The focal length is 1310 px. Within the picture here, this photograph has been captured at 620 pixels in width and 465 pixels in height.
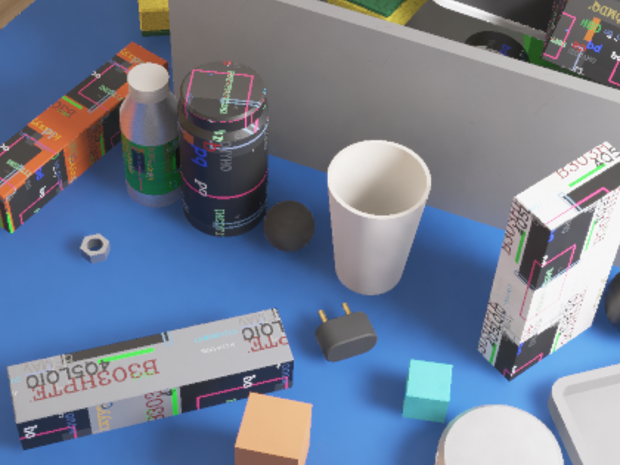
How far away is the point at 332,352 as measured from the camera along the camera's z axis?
3.096 ft

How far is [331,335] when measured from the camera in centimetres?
94.4

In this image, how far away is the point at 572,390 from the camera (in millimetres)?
939

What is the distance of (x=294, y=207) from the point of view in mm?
997

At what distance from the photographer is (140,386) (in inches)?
35.30

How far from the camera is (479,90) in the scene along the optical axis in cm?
93.8

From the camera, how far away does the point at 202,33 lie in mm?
1004

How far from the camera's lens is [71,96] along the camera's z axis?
1.053 meters

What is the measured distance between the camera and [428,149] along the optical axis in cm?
100.5

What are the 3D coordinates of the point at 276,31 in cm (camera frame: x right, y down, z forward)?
(-2.5, -15.0, 97.2)
